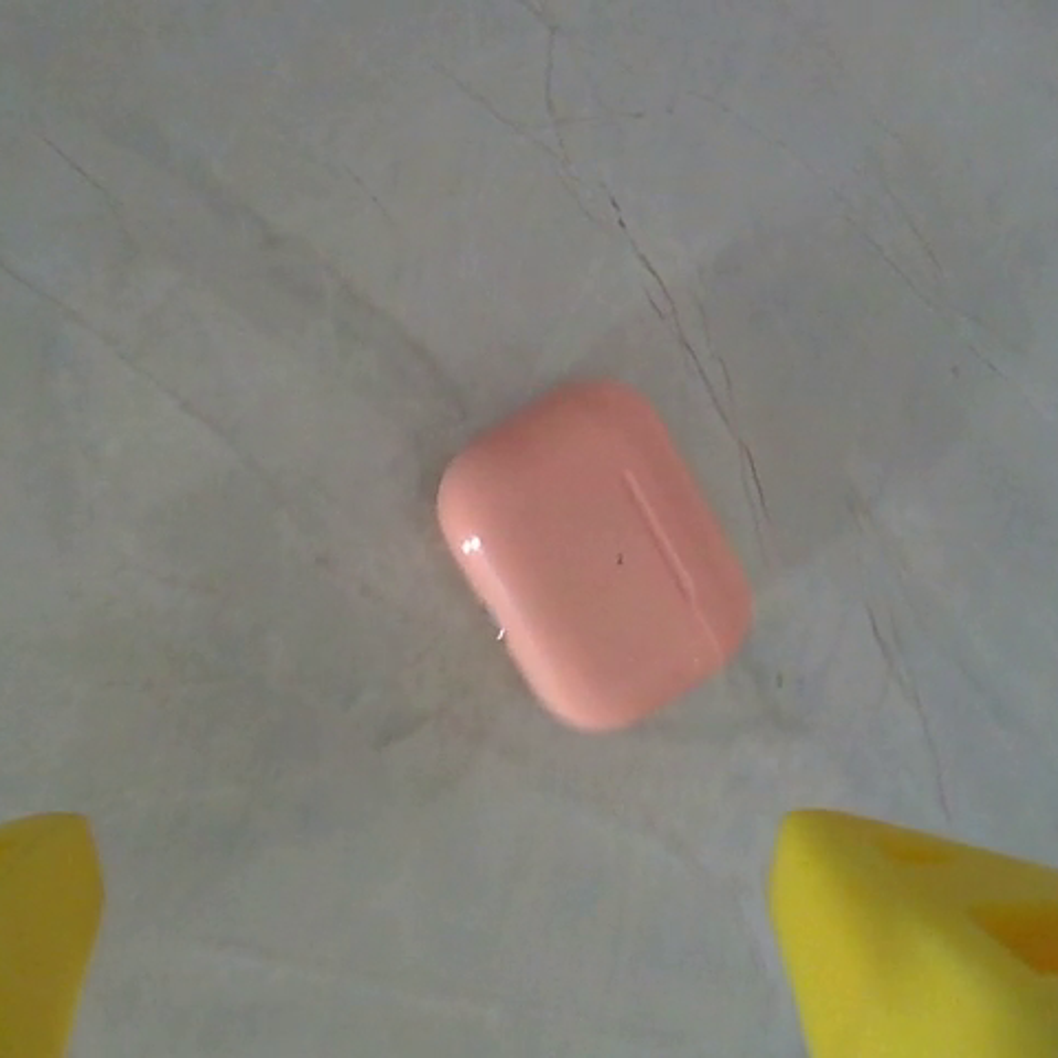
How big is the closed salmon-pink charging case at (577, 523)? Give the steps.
Real size ≈ 5.9 cm
Endpoints: (514, 415), (678, 694)
Size in pixels = sqrt((678 - 514)^2 + (694 - 415)^2) = 324 px
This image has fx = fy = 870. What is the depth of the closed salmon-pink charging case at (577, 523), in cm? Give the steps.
Distance = focal length * real size / size in pixels = 870 * 5.9 / 324 = 15.8 cm
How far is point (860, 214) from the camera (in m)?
0.184
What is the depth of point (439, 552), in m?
0.165
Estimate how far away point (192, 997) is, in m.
0.156
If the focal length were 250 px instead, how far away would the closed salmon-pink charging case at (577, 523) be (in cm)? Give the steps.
Distance = focal length * real size / size in pixels = 250 * 5.9 / 324 = 4.6 cm
